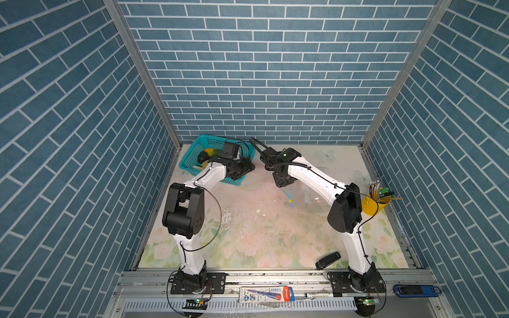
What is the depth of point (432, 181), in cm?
77.2
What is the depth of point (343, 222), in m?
0.538
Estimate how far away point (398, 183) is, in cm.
96.9
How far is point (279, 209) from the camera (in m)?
0.960
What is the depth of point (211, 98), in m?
1.019
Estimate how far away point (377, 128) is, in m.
1.142
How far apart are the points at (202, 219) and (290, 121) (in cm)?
77.9
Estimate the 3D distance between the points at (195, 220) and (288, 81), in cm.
76.1
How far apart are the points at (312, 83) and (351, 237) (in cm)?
71.6
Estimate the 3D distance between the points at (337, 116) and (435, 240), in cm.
71.1
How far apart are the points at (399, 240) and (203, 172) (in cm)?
90.8
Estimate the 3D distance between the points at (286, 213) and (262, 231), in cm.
14.4
